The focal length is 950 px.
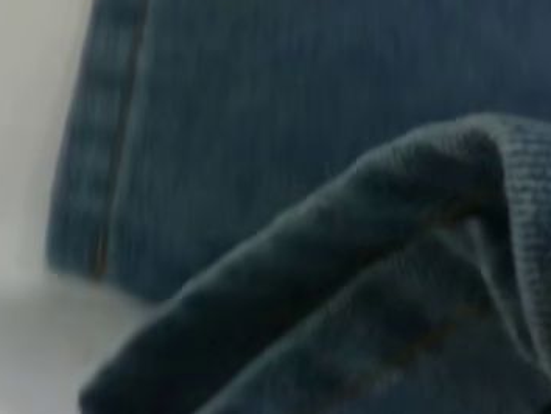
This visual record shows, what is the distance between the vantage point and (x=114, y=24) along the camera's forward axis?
0.259 meters

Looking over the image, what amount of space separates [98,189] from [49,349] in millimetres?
43

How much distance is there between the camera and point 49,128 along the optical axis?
25.0 cm

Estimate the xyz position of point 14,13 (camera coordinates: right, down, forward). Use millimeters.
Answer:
(-69, -51, 255)

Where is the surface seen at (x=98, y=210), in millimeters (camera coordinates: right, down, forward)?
(-46, 1, 247)

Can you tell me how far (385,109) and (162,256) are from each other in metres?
0.073

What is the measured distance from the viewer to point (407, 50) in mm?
267

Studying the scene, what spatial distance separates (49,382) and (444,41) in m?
0.141

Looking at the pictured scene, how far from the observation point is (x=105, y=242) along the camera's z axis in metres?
0.245

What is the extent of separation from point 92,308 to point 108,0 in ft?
0.274

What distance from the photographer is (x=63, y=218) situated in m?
0.245

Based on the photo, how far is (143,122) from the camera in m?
0.254

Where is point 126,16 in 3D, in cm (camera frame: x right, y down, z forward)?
(-4.0, -5.1, 26.0)

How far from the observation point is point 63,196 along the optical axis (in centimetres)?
24.6

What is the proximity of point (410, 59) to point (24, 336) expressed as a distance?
12.7 cm

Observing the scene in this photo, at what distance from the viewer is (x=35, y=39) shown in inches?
10.02

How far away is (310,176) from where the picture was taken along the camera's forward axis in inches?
10.06
